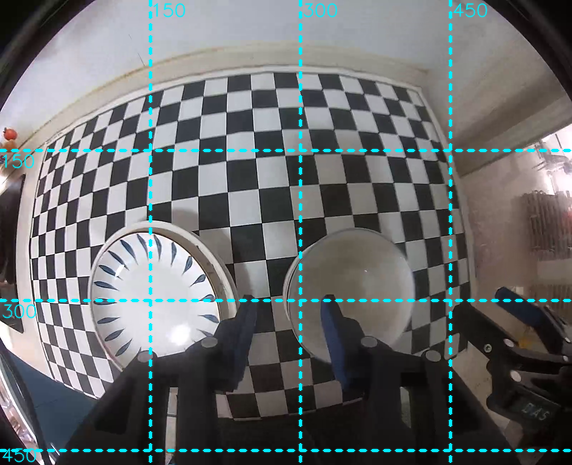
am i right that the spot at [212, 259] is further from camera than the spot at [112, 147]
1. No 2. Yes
1

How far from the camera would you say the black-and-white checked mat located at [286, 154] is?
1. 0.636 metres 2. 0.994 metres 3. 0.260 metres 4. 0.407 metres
3

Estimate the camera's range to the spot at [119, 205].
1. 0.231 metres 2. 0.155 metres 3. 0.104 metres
1

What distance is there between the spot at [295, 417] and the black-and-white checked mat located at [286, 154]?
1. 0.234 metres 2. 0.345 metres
2

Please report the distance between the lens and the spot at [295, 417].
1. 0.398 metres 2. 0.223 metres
2

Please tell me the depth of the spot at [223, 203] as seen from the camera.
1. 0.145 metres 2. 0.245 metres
2

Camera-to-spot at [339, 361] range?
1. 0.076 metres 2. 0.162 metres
1

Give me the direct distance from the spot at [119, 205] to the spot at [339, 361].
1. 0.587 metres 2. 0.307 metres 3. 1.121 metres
2

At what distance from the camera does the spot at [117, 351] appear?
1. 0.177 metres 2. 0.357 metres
1

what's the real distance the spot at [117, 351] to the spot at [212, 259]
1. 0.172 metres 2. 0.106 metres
1

